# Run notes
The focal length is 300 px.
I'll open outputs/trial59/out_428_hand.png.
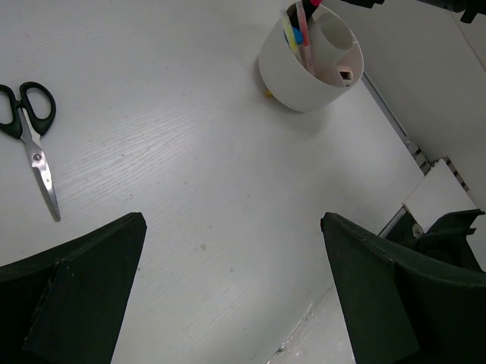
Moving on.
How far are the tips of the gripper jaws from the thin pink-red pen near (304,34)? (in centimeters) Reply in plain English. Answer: The separation between the fingertips and the thin pink-red pen near (304,34) measures 34 cm.
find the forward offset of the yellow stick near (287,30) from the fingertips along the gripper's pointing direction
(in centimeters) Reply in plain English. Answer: To be level with the yellow stick near (287,30), the gripper must still advance 33 cm.
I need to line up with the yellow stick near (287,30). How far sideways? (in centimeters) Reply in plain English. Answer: The horizontal offset in the image from the tool tip to the yellow stick near (287,30) is 6 cm to the right.
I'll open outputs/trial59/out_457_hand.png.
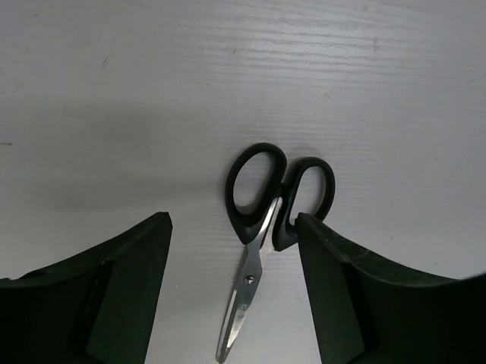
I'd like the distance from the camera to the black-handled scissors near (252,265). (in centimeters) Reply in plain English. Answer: The black-handled scissors near (252,265) lie at roughly 19 cm from the camera.
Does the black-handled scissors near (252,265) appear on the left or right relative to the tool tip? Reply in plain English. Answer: To line up with the black-handled scissors near (252,265), the gripper must shift right.
